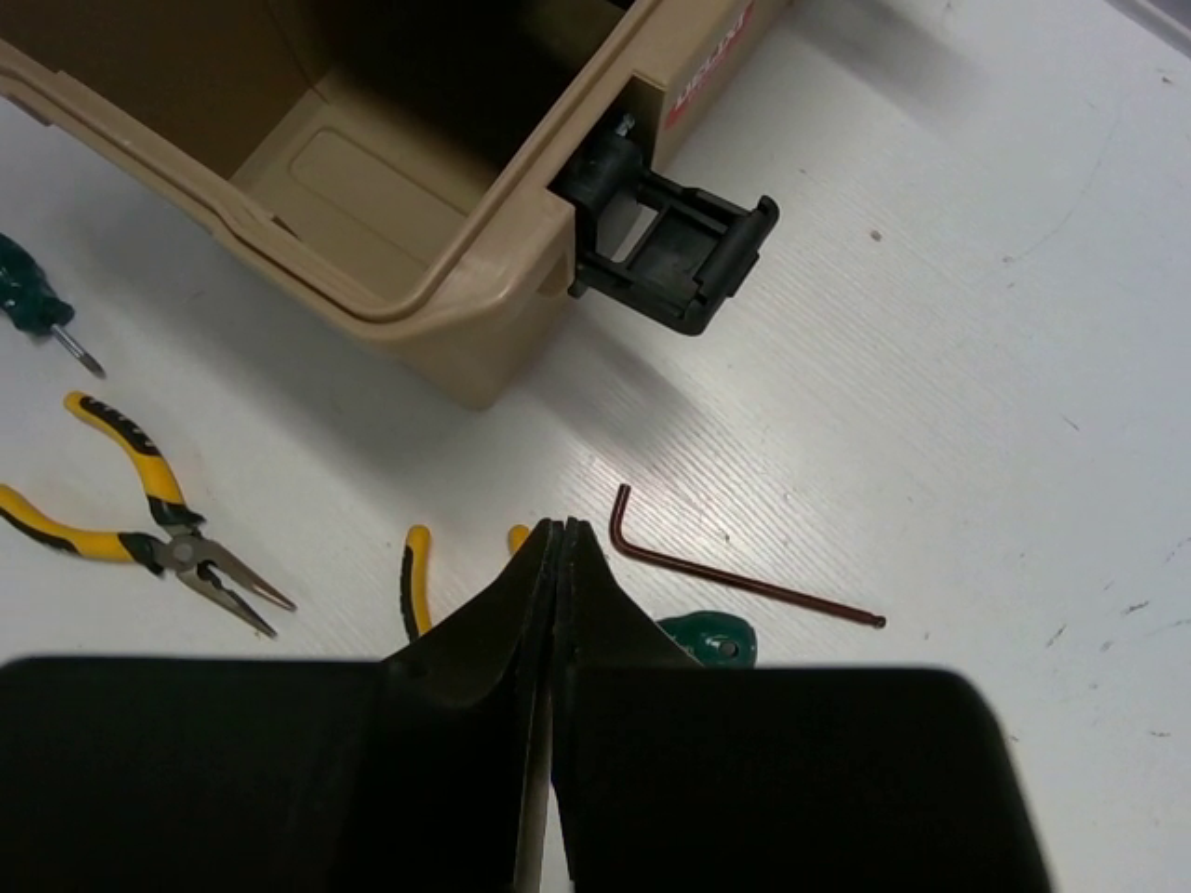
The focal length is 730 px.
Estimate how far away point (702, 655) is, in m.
0.33
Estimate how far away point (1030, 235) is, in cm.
40.5
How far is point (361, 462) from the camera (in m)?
0.38
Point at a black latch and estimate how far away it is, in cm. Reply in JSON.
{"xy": [696, 252], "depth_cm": 26.1}
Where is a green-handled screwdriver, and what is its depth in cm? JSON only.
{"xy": [40, 315], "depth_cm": 37.9}
